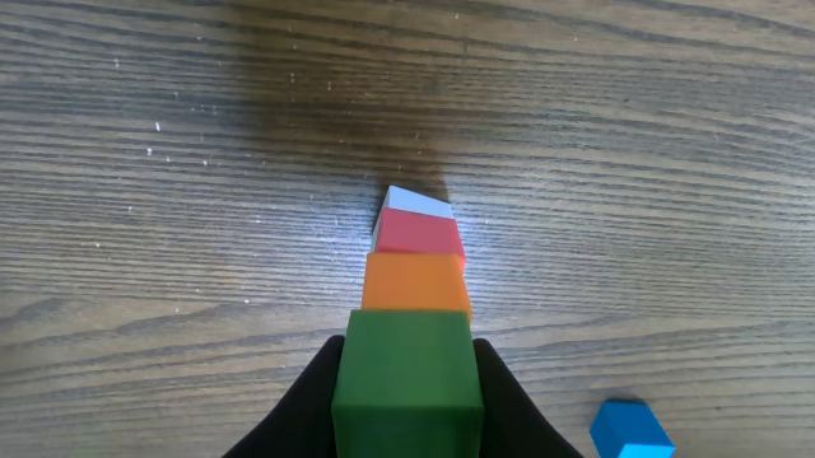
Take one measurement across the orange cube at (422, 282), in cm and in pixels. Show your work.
True size ≈ 2.5 cm
Endpoints: (366, 278), (465, 285)
Size in the image = sqrt((465 - 366)^2 + (285 - 278)^2) = 99 px
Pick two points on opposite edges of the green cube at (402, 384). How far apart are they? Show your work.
True size ≈ 2.6 cm
Endpoints: (336, 384), (479, 384)
Size in the image = 479 - 336 = 143 px
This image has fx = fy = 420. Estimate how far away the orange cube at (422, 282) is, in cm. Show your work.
Distance = focal length * true size / size in the image = 420 * 2.5 / 99 = 10.6 cm
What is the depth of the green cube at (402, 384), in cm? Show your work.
Distance = focal length * true size / size in the image = 420 * 2.6 / 143 = 7.6 cm
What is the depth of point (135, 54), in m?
0.142
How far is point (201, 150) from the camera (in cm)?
15.7
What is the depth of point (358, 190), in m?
0.166
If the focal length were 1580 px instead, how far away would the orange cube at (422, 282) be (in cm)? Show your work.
Distance = focal length * true size / size in the image = 1580 * 2.5 / 99 = 39.9 cm
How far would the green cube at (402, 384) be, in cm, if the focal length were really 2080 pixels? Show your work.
Distance = focal length * true size / size in the image = 2080 * 2.6 / 143 = 37.8 cm
